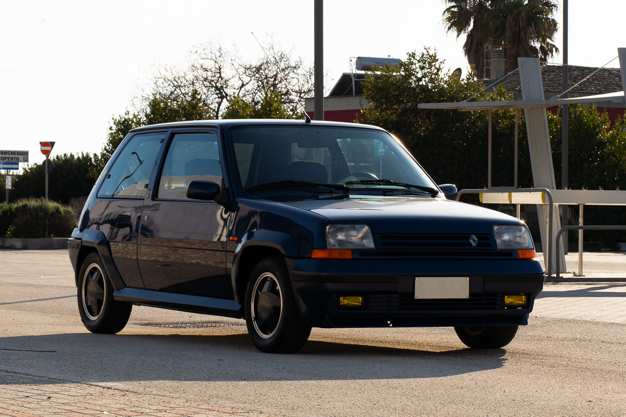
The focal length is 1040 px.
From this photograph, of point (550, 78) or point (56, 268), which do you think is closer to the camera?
point (56, 268)

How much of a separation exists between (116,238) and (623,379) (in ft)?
14.7

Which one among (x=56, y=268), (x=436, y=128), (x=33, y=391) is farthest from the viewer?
(x=436, y=128)

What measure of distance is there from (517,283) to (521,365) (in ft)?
1.86

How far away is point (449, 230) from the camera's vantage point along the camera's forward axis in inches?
279

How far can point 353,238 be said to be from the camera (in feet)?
22.7

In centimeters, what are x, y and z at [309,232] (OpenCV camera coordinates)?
(-2, 16, 693)

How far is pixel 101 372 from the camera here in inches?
258

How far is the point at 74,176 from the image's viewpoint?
57.7m

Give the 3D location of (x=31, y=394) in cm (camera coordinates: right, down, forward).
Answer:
(-156, 102, 573)

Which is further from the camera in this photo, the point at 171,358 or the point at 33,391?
the point at 171,358

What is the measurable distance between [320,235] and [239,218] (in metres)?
0.93

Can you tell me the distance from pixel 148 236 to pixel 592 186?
29.7 m

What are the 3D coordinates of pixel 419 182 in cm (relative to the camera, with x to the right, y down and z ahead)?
(86, -21, 838)

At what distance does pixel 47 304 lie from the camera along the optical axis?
41.3 feet

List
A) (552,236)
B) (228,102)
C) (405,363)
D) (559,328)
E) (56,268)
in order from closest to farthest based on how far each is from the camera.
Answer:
(405,363)
(559,328)
(552,236)
(56,268)
(228,102)

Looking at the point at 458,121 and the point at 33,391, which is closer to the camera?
the point at 33,391

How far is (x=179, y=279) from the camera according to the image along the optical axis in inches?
325

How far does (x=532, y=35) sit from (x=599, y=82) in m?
4.55

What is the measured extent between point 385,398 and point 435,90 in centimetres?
3716

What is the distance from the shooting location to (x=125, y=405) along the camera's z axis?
5.36 meters

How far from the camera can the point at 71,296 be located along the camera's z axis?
13.8 metres

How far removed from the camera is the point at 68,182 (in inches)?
2270
